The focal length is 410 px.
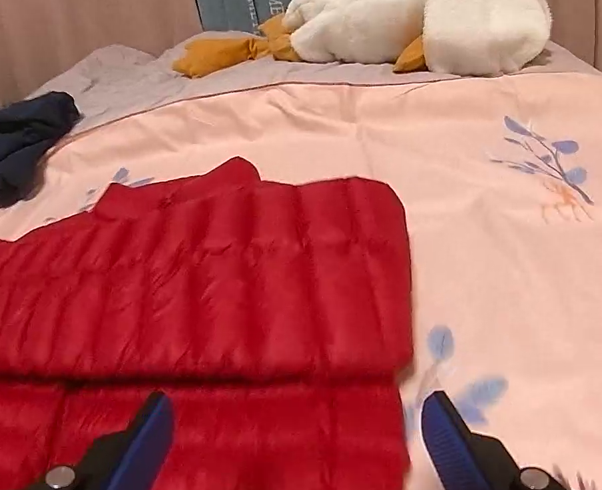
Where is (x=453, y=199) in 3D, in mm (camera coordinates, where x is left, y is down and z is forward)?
(-147, -47, 376)

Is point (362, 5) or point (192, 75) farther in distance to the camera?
point (192, 75)

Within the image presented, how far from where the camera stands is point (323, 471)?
166mm

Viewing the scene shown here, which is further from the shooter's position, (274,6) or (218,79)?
(274,6)

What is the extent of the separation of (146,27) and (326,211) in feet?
4.24

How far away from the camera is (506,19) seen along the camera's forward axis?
1.740ft

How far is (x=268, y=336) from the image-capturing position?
21.8 cm

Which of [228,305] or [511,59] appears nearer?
[228,305]

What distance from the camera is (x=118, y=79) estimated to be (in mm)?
1026

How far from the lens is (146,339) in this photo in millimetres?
226

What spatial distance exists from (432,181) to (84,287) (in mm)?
339

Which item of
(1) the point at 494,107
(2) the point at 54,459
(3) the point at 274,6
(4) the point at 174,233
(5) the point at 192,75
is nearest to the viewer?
(2) the point at 54,459

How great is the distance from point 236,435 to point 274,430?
1.9 cm

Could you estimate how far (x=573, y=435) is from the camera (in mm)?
172

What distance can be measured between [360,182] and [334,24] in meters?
0.49

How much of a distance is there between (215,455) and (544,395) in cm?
18.8

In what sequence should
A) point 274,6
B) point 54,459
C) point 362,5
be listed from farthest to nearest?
1. point 274,6
2. point 362,5
3. point 54,459

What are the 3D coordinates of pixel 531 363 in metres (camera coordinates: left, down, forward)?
(-0.144, 0.070, 0.218)

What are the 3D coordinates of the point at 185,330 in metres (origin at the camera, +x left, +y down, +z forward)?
(0.067, 0.048, 0.226)

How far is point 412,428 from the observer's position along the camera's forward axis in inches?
7.88

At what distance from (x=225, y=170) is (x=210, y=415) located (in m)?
0.28

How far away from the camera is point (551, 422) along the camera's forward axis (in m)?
0.18

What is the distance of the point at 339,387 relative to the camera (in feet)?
0.67
